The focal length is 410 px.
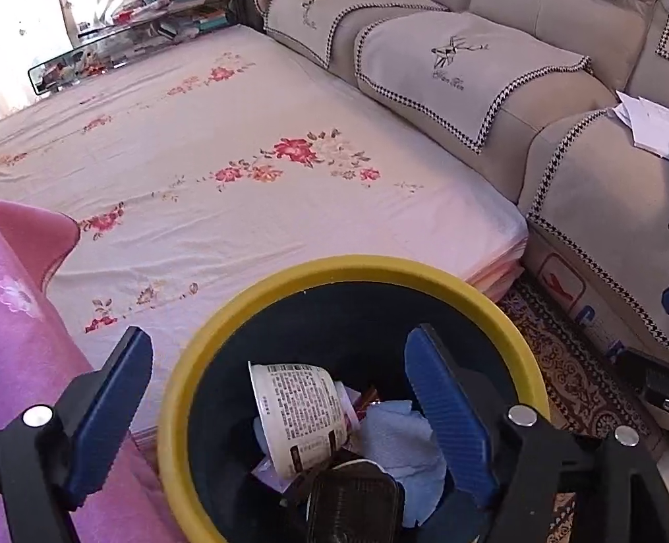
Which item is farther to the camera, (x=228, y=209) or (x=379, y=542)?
(x=228, y=209)

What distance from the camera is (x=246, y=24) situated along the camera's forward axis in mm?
1956

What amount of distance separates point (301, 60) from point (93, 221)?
1112mm

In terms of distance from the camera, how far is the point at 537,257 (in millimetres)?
954

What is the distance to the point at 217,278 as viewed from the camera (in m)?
0.856

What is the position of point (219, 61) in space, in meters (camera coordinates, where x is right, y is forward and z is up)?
(-0.512, 1.635, 0.966)

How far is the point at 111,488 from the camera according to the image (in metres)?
0.152

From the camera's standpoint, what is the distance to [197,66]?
1618mm

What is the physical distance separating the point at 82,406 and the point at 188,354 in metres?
0.174

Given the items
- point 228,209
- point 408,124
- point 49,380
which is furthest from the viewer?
point 408,124

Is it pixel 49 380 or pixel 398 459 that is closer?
pixel 49 380

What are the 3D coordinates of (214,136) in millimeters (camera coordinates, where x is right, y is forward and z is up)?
(-384, 1222, 438)

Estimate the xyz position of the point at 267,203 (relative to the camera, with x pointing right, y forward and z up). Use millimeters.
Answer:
(-167, 1006, 172)

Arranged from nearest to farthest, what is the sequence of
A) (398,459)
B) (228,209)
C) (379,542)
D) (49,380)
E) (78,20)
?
(49,380), (379,542), (398,459), (228,209), (78,20)

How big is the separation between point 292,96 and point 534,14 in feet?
3.125

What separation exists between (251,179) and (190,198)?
0.576 ft

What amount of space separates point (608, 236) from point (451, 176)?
1.548ft

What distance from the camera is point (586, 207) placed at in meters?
0.723

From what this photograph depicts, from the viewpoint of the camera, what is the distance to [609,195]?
674mm

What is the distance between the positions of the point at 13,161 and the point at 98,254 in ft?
2.900

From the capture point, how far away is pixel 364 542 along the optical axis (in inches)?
9.12

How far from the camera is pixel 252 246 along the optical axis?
914 mm
